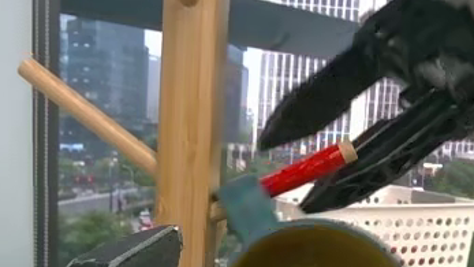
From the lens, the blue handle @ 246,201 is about 20.9 cm away.
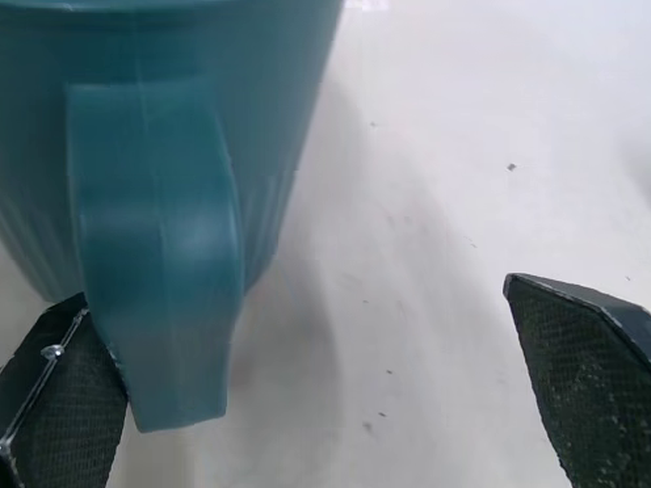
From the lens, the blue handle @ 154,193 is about 5.8 cm away.
